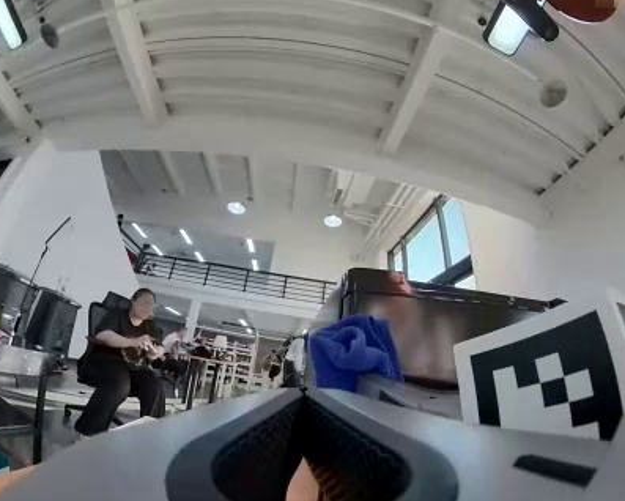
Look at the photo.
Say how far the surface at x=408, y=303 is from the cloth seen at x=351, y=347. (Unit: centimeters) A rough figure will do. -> 10 centimeters
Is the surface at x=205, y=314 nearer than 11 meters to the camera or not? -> yes
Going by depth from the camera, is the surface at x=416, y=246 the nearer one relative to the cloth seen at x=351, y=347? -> no
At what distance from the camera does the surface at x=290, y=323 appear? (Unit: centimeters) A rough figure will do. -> 531 centimeters
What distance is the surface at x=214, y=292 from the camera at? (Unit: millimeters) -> 5449 millimeters
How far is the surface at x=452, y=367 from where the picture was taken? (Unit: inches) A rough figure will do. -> 9 inches
